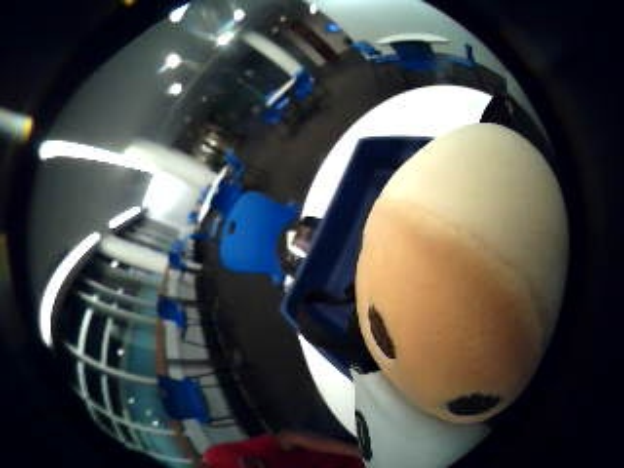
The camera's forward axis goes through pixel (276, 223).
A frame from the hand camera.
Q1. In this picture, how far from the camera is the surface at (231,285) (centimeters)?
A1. Approx. 217.7 centimeters.

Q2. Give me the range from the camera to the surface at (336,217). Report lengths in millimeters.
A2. Approx. 286 millimeters.

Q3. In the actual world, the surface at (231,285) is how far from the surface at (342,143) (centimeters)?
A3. Approx. 232.0 centimeters.

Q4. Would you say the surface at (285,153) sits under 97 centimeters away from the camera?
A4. No.

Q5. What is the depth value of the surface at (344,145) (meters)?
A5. Approx. 0.423 meters.

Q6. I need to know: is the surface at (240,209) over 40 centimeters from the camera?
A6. Yes.

